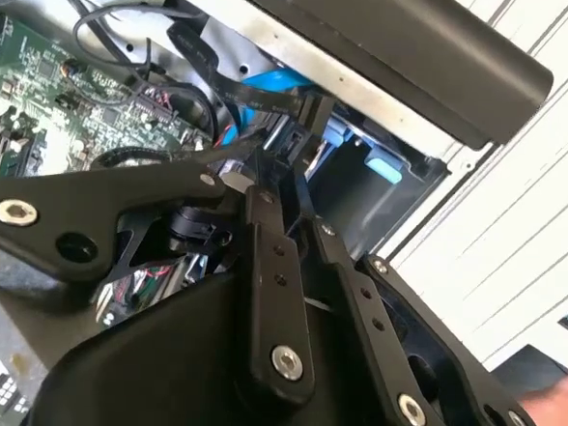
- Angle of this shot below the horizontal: 60 degrees
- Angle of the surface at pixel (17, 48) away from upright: 88 degrees
